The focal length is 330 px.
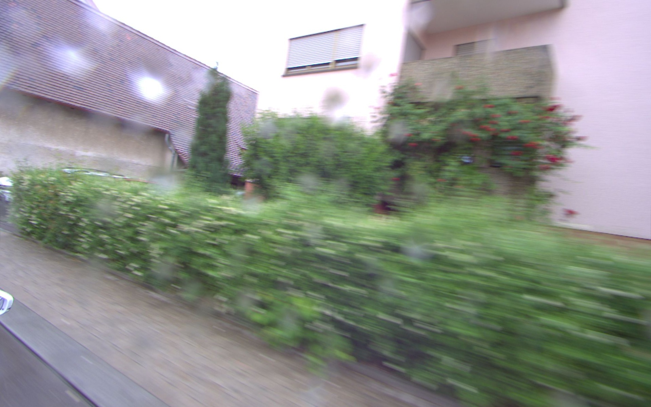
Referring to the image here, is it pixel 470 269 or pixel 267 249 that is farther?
pixel 267 249

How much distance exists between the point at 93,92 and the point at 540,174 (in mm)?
16564

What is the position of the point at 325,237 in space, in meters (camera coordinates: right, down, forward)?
(-0.01, 0.22, 3.06)

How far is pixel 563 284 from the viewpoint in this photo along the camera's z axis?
6.96 ft

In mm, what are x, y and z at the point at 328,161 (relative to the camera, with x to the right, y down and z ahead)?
(25, -1044, 7175)

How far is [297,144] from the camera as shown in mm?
7492

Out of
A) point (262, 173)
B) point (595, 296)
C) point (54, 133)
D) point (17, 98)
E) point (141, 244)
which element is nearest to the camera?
point (595, 296)

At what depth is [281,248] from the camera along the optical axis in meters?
3.50

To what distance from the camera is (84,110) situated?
42.5ft

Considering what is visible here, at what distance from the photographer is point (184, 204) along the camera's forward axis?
424 centimetres

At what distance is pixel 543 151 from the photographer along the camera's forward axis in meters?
8.92

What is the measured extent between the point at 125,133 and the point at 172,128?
6.84 ft

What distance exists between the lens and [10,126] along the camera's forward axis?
11770 mm

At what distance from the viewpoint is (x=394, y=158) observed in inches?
356

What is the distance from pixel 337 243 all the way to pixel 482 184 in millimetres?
6373

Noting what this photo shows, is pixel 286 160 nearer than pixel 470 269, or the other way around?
pixel 470 269

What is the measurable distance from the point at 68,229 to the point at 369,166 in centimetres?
576

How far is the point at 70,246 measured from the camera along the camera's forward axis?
6.18 m

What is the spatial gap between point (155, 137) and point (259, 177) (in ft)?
35.3

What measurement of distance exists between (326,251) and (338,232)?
0.20 metres

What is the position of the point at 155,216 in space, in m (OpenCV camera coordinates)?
(-2.33, 0.05, 4.54)

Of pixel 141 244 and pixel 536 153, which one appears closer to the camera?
pixel 141 244

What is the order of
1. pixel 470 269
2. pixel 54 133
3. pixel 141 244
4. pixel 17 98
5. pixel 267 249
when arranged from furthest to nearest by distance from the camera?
pixel 54 133
pixel 17 98
pixel 141 244
pixel 267 249
pixel 470 269
